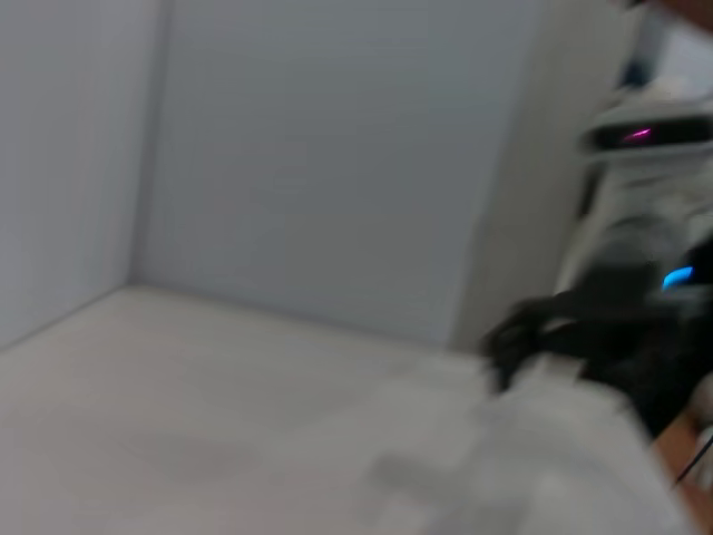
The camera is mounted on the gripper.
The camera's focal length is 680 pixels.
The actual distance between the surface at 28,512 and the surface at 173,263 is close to 0.442 m.
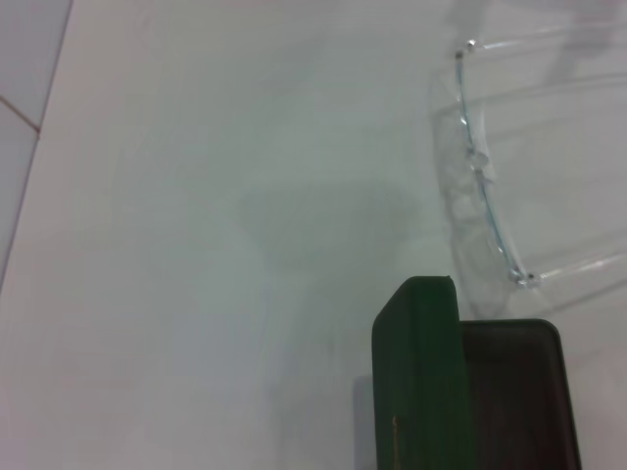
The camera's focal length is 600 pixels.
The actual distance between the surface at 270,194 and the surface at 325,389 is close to 0.131 m.
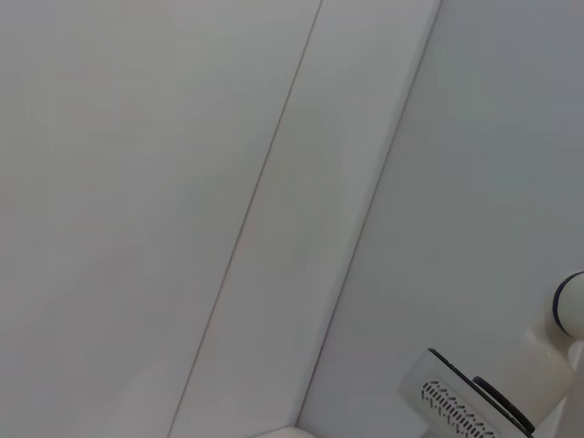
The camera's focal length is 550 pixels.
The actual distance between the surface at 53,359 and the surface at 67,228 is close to 0.122 m.
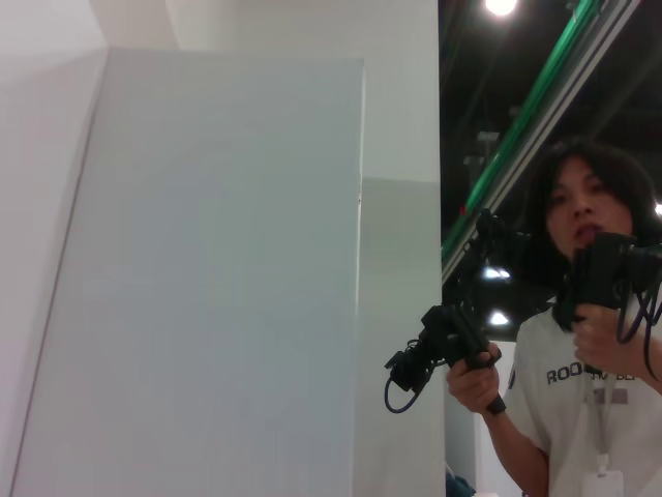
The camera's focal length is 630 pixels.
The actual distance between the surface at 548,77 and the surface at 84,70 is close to 3.241 m.
